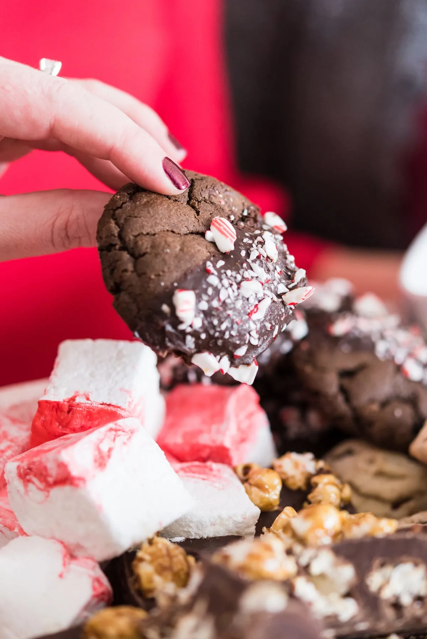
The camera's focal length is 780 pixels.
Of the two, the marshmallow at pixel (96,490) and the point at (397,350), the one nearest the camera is the marshmallow at pixel (96,490).
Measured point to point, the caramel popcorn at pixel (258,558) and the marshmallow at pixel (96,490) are four centimetres apart.
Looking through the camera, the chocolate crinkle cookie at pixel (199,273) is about twenty-one centimetres away.
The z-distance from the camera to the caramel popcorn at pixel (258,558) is nineteen centimetres.
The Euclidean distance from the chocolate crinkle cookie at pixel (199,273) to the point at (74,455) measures six centimetres.
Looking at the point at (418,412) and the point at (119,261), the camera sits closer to the point at (119,261).
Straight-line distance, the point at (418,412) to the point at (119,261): twelve centimetres.
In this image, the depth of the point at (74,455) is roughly twenty centimetres.
